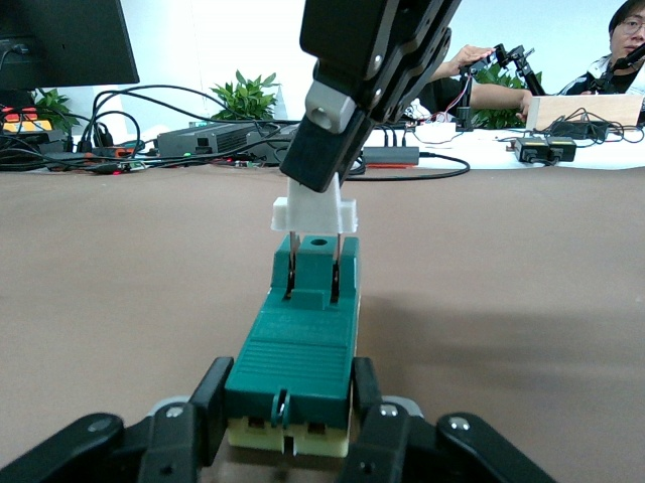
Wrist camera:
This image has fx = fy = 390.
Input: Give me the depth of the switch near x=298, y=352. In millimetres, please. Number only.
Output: 150
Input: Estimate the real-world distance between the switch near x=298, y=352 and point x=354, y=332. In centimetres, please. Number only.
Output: 3
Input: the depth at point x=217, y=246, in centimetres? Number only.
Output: 34
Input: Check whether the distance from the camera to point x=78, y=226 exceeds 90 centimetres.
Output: No
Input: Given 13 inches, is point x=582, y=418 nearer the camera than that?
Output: Yes
